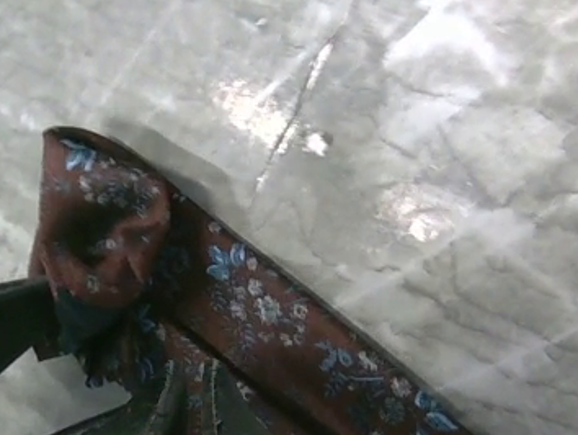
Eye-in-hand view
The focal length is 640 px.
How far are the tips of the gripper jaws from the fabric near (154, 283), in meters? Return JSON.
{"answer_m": 0.044}
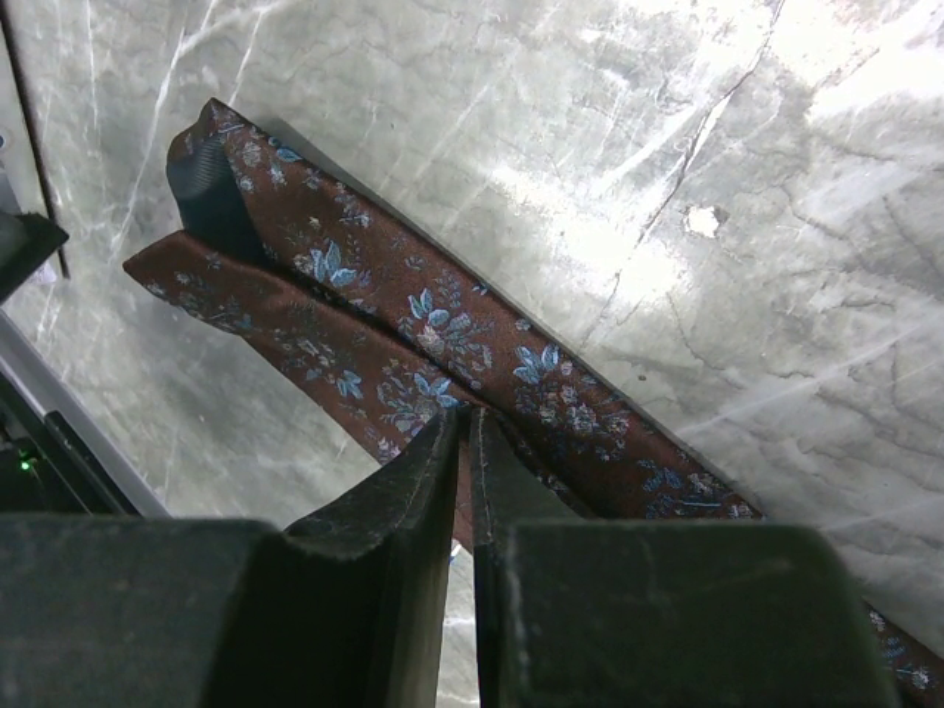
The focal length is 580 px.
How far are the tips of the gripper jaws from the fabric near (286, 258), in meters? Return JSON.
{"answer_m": 0.072}
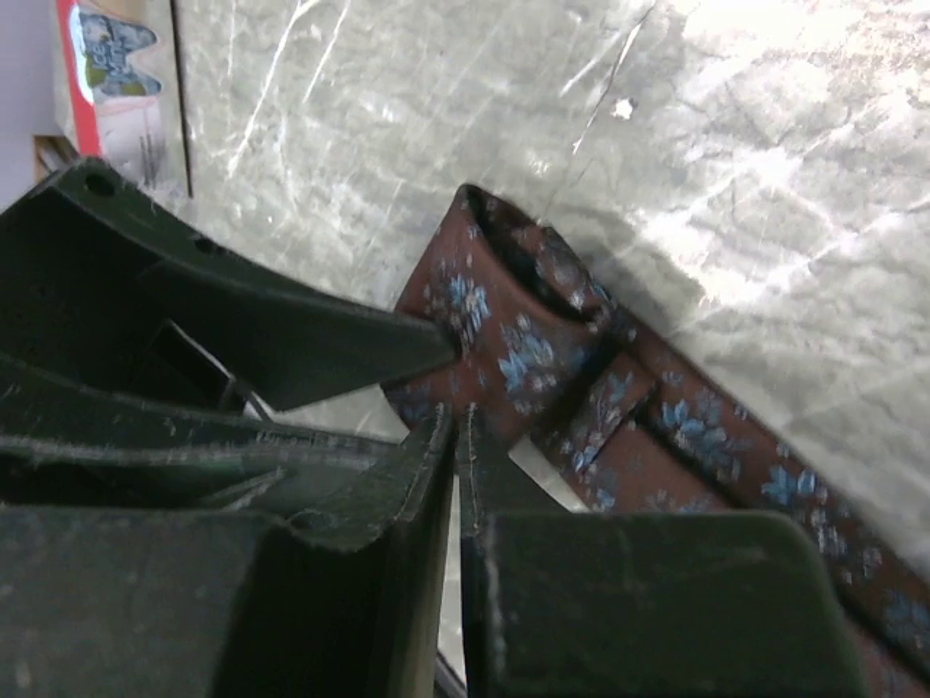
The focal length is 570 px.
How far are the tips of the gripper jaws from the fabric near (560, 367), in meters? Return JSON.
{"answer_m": 0.031}
